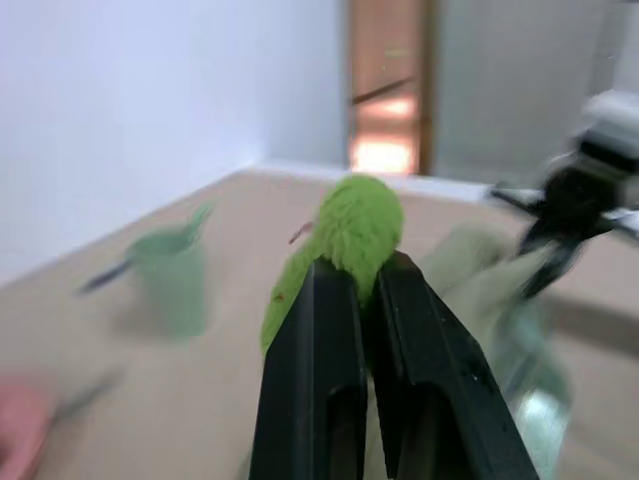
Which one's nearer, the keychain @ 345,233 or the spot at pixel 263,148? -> keychain @ 345,233
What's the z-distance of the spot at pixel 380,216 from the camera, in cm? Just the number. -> 8.4
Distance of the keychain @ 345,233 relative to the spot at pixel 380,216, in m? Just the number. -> 0.009
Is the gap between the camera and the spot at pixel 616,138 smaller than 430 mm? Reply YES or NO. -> YES
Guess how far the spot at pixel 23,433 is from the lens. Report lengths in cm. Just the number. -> 28.9
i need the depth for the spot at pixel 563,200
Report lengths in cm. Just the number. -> 27.5
